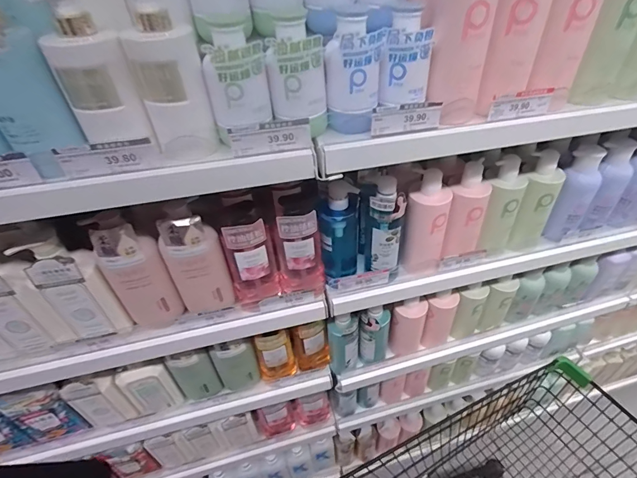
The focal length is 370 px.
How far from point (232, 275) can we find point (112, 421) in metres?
0.457

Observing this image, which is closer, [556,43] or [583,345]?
[556,43]

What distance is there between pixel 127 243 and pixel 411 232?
46.0 centimetres

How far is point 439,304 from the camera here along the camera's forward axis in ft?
2.759

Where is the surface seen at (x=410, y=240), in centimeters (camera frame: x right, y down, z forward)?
(17.5, 0.3, 68.1)

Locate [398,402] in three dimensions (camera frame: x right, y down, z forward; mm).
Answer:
(257, 515, 1146)

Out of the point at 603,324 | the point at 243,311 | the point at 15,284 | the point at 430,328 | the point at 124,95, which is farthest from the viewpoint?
the point at 603,324

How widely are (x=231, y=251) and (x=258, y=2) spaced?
0.352 meters

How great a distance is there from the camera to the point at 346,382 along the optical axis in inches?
35.40

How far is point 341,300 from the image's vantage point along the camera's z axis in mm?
706

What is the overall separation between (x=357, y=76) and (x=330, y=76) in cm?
3.4

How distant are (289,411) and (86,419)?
504mm

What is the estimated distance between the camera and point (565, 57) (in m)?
0.496

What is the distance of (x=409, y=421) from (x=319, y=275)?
0.785m

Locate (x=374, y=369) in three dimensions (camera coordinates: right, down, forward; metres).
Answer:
(0.143, 0.325, 0.906)

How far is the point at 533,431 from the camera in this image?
39.35 inches

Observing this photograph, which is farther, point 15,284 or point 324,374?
point 324,374

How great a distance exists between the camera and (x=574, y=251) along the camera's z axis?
0.794 m

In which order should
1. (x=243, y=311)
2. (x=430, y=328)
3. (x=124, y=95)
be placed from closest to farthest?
(x=124, y=95) → (x=243, y=311) → (x=430, y=328)

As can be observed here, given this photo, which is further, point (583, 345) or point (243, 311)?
point (583, 345)

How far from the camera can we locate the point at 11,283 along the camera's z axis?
1.770 ft

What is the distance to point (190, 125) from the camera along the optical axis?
0.445 meters

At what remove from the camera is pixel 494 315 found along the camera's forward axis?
901mm
